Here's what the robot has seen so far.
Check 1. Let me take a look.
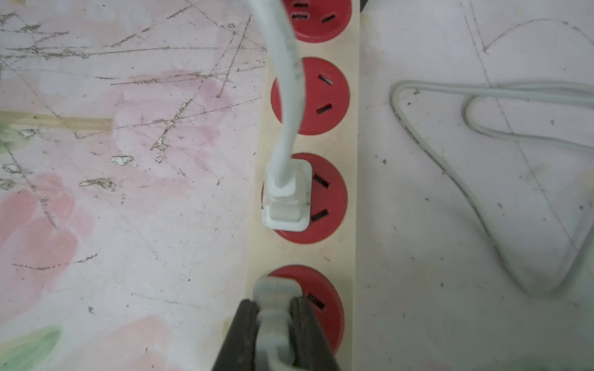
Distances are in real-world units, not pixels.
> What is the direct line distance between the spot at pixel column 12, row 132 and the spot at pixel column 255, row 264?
17.2 centimeters.
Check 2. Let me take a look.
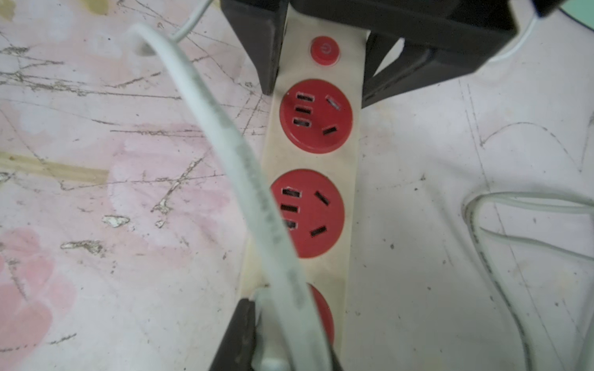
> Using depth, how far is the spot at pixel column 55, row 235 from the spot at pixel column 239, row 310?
11.3 centimeters.
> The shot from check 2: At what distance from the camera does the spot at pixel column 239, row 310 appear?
8.0 centimeters.
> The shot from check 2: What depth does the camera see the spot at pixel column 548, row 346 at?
17.1 centimeters.
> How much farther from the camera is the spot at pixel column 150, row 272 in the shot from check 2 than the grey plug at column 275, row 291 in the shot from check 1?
3.4 centimeters.
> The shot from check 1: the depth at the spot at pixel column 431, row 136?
15.6 centimeters.
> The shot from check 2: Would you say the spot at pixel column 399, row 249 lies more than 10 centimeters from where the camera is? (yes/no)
Yes.
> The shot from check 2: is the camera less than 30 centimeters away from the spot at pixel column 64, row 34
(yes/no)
Yes.
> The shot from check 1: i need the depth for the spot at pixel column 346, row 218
11.1 centimeters.
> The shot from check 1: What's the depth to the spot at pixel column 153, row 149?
14.6 centimeters.
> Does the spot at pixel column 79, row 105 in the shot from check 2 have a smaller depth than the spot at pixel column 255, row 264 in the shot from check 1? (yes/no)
No.
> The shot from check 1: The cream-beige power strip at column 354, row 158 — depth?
11.6 centimeters.
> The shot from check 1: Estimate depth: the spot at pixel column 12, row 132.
14.3 centimeters.
